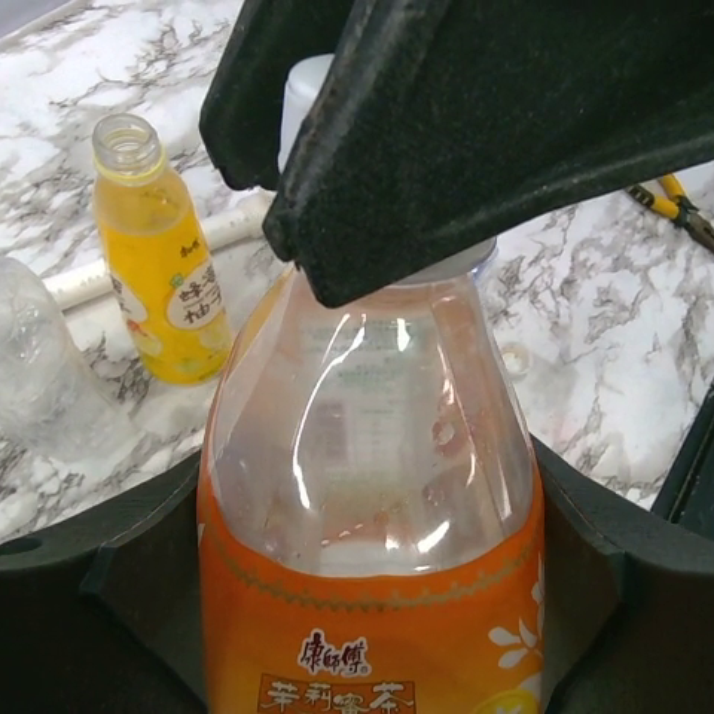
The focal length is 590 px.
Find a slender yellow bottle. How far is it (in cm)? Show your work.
Pixel: (149, 226)
Edge pixels: (108, 262), (202, 235)
Size in the image = √((202 − 108)² + (262 − 235)²) = 98 px
Physical size ≈ 5.1 cm
Distance from the camera = focal length × physical size ÷ size in the image = 590 × 5.1 ÷ 98 = 30.7 cm
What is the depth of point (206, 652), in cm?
10.2
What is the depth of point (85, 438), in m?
0.375
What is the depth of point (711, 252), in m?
0.594
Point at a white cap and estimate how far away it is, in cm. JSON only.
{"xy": [307, 78], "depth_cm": 6.9}
